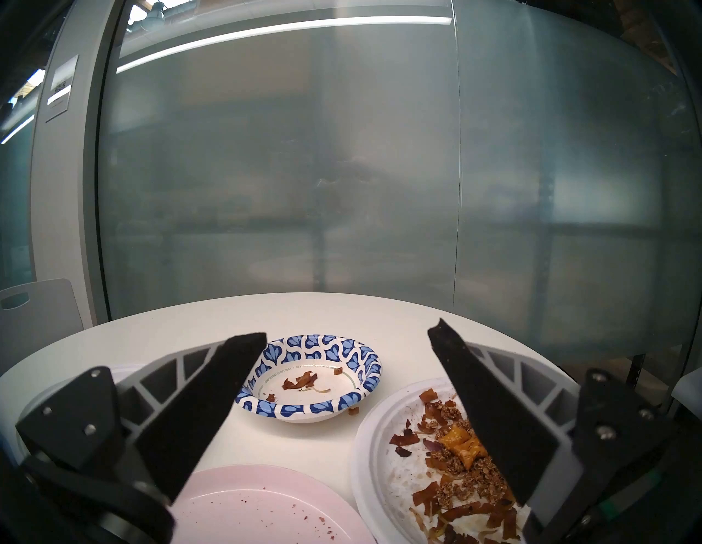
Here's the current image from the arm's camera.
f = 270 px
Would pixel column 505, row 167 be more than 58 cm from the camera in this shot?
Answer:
yes
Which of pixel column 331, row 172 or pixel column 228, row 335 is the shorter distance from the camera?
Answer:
pixel column 228, row 335
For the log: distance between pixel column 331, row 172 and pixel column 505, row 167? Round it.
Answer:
53 cm
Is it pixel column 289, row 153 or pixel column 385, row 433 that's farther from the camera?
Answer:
pixel column 289, row 153
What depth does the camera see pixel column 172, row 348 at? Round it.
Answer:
43 cm
